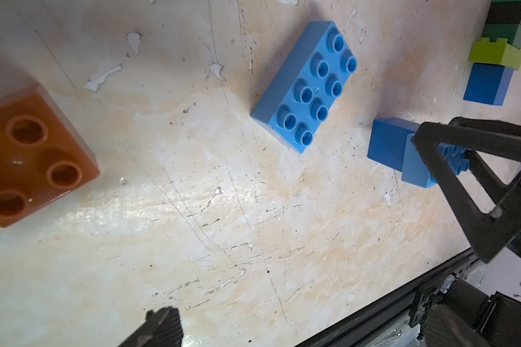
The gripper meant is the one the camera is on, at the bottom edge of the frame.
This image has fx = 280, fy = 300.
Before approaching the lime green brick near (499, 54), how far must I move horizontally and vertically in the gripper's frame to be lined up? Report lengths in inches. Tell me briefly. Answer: Move the gripper 7.9 in right and 2.1 in up.
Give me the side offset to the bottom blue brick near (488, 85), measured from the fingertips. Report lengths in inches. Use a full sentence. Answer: For the fingers to line up with the bottom blue brick near (488, 85), the hand should shift 8.1 in right.
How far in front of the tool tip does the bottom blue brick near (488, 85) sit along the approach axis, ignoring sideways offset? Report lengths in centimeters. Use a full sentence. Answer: The approach-axis offset between the TCP and the bottom blue brick near (488, 85) is 24.8 cm.
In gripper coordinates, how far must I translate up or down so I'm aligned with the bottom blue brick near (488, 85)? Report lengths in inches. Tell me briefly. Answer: The gripper should go 0.9 in up.
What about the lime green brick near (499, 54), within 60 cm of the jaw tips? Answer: yes
